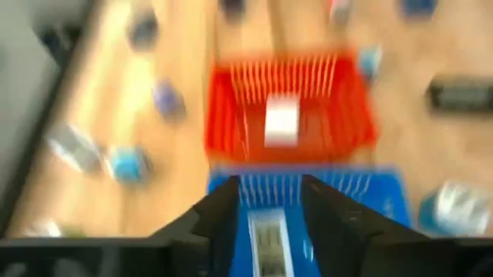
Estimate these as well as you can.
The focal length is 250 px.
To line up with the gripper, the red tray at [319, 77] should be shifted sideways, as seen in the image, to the left.
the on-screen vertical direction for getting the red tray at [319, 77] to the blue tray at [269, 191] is down
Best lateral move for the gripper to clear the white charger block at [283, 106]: left.
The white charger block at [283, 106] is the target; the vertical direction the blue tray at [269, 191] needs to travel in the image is up.
